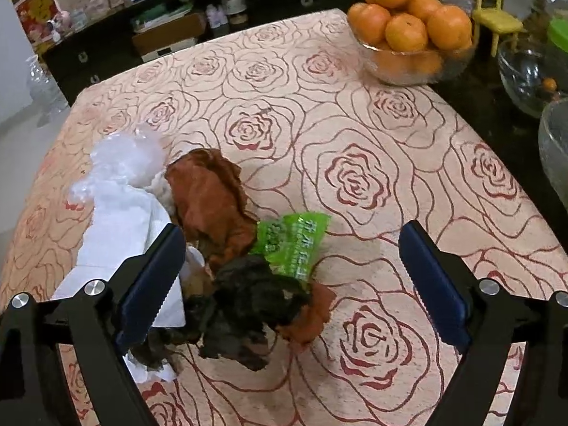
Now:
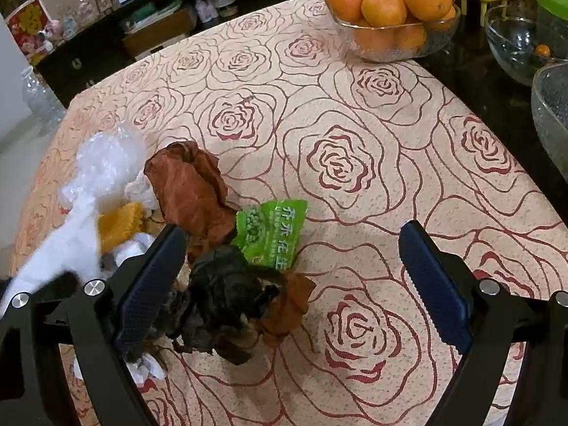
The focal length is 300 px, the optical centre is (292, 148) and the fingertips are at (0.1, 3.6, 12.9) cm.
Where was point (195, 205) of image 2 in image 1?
[219, 213]
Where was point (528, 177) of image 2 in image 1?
[531, 203]
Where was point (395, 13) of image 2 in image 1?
[417, 40]
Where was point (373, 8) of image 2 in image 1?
[397, 33]
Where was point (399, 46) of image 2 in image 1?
[415, 71]
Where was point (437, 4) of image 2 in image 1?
[458, 35]
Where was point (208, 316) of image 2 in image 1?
[234, 323]
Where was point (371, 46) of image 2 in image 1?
[388, 68]
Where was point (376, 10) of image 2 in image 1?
[400, 35]
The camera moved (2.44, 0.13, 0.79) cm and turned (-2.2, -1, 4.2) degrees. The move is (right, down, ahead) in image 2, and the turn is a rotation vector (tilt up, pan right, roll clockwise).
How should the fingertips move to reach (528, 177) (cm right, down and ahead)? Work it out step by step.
Match in image 1: (531, 203)
Lens distortion: too large to triangulate
Depth: about 19.5 cm
Right of the camera: about 20.1 cm
Down from the camera: about 2.5 cm
Offset = (right, down, depth) - fingertips = (20.1, 2.5, 19.5) - (0.1, 3.6, 12.9) = (20.0, -1.1, 6.6) cm
Between the fingers? no
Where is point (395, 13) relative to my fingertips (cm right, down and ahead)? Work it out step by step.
Match in image 1: (417, 40)
Lens distortion: too large to triangulate
Depth: about 27.0 cm
Right of the camera: about 10.5 cm
Down from the camera: about -13.7 cm
Offset = (right, down, depth) - fingertips = (10.5, -13.7, 27.0) - (0.1, 3.6, 12.9) = (10.4, -17.3, 14.1) cm
Between the fingers? no
